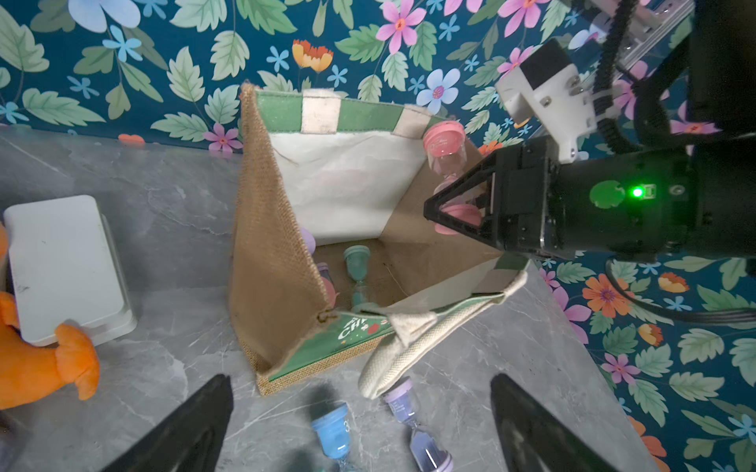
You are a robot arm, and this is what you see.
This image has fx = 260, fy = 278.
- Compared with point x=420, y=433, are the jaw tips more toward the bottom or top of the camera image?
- The jaw tips are nearer the top of the camera image than point x=420, y=433.
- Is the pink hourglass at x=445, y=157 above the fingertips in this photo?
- Yes.
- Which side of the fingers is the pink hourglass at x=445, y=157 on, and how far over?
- About 83 mm to the right, I think.
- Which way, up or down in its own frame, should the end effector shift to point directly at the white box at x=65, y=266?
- Shift down.
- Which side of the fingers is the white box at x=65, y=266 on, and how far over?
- About 282 mm to the left, I think.
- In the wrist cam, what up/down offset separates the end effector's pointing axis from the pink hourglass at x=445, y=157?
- Go 33 mm up.
